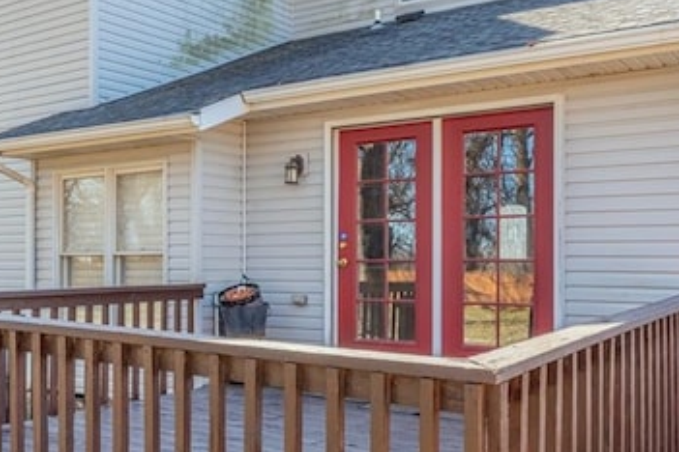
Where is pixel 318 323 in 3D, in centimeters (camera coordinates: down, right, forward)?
(85, -19, 651)

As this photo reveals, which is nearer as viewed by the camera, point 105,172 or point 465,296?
point 465,296

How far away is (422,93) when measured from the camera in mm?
5962

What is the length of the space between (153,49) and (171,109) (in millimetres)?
2322

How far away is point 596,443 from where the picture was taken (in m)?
2.55

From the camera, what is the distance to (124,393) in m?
2.57

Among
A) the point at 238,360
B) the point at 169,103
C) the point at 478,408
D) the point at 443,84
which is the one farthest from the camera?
the point at 169,103

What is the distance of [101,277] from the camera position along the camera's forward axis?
24.6 feet

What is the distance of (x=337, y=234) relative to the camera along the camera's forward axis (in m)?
6.48

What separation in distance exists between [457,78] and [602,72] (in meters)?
0.98

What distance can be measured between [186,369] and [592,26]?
13.5 ft

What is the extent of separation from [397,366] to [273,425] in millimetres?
3357

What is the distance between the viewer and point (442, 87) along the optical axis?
5742 mm

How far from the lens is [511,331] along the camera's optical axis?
5.69 metres

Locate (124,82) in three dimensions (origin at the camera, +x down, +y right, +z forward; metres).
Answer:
(-1.56, -2.34, 8.26)

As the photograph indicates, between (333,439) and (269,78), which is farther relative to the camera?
(269,78)

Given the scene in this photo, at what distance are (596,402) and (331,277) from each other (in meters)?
4.03

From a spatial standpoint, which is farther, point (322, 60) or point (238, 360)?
point (322, 60)

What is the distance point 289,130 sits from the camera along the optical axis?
6733mm

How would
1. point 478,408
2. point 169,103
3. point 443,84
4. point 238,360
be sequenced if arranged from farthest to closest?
1. point 169,103
2. point 443,84
3. point 238,360
4. point 478,408

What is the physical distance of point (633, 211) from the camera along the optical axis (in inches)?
208

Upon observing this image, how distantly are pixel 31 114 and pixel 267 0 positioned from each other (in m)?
3.35

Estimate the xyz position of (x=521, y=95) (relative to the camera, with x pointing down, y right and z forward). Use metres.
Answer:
(-0.93, 1.31, 5.66)
